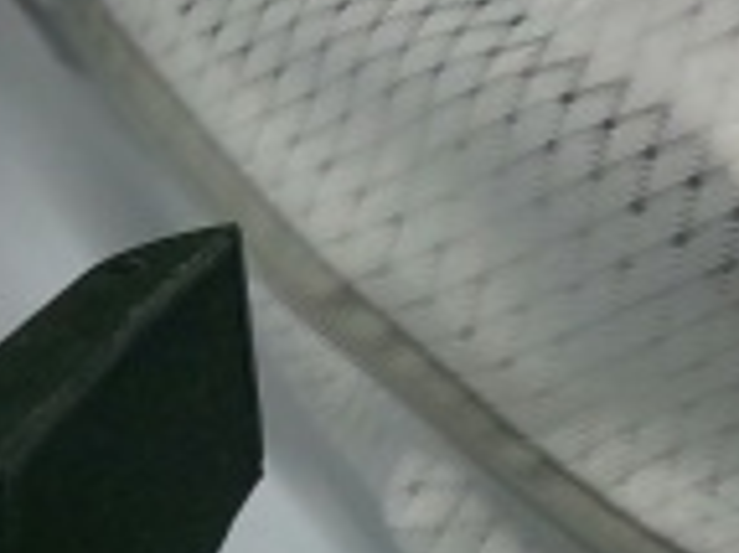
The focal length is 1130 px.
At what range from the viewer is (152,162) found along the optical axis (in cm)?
21.7

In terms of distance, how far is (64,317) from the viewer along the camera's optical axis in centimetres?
8.6

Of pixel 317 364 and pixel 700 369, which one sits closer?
pixel 700 369

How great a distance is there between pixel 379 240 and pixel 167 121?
4.3 centimetres

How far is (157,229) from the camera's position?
0.680 ft

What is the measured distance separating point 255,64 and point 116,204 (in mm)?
53

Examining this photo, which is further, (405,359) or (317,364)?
(317,364)

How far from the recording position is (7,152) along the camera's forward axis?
0.729 ft

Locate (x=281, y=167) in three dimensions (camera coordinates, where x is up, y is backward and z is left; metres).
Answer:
(0.015, -0.164, 0.011)

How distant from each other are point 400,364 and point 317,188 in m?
0.027

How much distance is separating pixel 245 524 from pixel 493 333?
0.167 feet

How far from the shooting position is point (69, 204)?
0.700 feet

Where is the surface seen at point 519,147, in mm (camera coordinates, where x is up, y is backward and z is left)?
(17, -149, -20)

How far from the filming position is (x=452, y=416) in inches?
6.00

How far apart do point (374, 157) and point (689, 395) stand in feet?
0.177

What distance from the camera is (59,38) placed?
0.785 feet

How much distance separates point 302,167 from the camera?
163mm

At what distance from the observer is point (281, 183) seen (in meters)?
0.163

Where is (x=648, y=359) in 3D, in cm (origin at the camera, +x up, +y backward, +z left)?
(-1.1, -14.2, -3.6)

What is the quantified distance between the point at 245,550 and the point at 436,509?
2.8 cm
